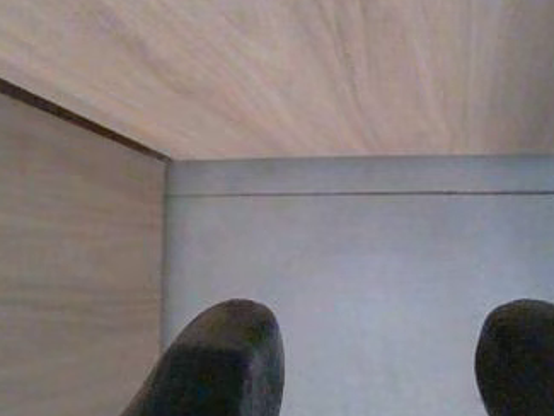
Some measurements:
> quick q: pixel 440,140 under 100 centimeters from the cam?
yes
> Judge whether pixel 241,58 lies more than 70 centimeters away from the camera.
no
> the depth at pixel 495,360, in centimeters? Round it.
I'd say 9 centimeters.
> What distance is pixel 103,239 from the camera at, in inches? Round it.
Depth: 24 inches.
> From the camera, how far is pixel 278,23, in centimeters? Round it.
Its depth is about 36 centimeters.
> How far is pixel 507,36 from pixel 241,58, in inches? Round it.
Roughly 6 inches.
